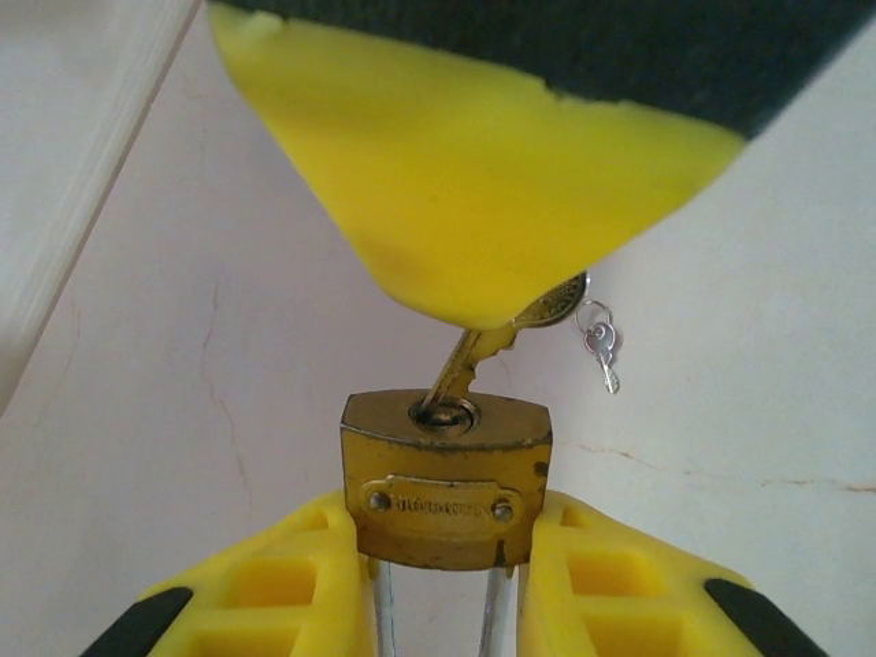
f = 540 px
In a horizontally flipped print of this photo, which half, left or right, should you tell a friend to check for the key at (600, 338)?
left
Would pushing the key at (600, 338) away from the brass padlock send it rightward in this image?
yes
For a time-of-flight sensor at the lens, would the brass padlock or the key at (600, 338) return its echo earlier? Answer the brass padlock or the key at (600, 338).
the brass padlock
